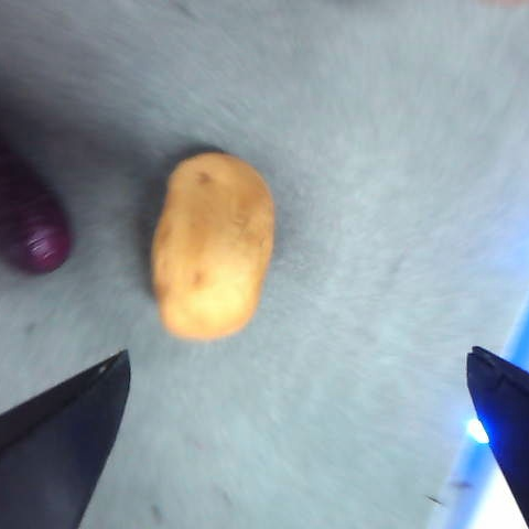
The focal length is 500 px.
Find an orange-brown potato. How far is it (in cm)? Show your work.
Location: (215, 234)
Endpoints: (188, 337), (235, 157)
Size in pixels = sqrt((235 - 188)^2 + (337 - 157)^2) = 186 px
Real size: about 9.3 cm
Distance from the camera = focal length * real size / size in pixels = 500 * 9.3 / 186 = 25.0 cm
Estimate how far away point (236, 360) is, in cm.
29.0
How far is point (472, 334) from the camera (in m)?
0.30
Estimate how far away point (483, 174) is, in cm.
30.3
